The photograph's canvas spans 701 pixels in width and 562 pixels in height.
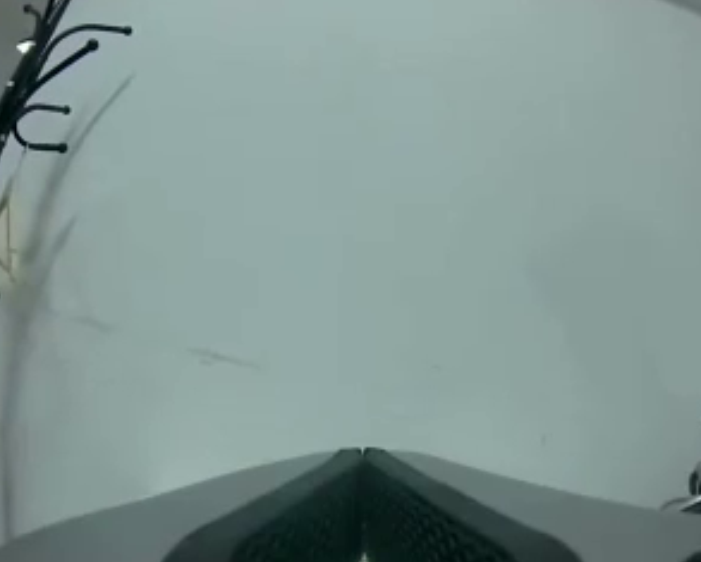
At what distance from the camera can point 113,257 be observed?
0.659 meters

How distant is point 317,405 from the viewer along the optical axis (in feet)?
1.885

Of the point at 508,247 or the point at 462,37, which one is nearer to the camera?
the point at 508,247

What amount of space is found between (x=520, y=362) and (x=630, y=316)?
22.4 centimetres

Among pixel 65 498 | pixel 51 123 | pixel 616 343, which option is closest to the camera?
pixel 616 343

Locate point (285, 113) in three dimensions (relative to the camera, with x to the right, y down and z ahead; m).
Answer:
(-0.127, -0.327, 0.661)

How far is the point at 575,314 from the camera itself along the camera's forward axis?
0.551m

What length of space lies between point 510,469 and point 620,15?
1034 millimetres

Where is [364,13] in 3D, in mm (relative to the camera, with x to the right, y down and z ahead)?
(30, -590, 683)

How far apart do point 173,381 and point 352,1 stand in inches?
34.72

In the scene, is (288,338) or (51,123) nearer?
(288,338)

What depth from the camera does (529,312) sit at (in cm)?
56.0

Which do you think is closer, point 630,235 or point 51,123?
point 630,235

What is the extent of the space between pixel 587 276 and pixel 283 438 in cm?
58.4

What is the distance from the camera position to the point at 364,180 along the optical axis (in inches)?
24.51

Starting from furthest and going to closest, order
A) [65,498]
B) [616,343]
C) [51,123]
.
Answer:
[51,123]
[65,498]
[616,343]

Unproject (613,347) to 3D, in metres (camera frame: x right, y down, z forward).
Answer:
(0.449, 0.118, 0.535)

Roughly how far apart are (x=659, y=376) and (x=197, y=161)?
956 millimetres

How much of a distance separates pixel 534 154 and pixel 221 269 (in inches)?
23.89

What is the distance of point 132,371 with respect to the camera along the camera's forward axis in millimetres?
618

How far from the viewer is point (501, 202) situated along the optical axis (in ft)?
1.941

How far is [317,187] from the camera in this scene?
630 mm

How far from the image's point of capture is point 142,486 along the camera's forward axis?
1.912ft
